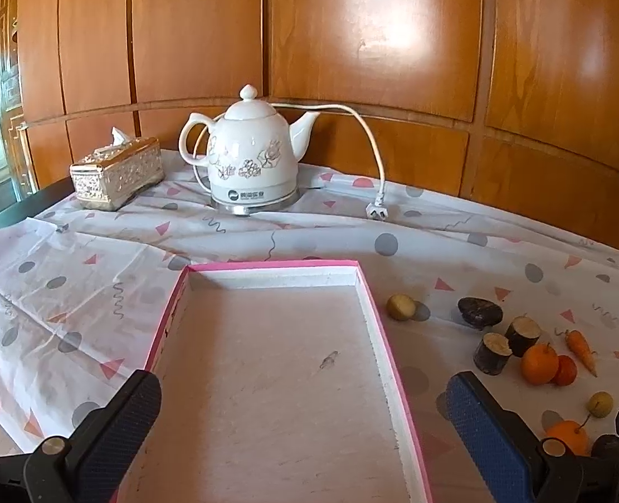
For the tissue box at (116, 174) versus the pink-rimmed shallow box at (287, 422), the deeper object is the tissue box.
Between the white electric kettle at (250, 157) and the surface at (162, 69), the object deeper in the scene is the surface at (162, 69).
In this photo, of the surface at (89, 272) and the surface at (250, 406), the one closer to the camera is the surface at (250, 406).
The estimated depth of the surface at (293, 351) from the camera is 28.9cm.
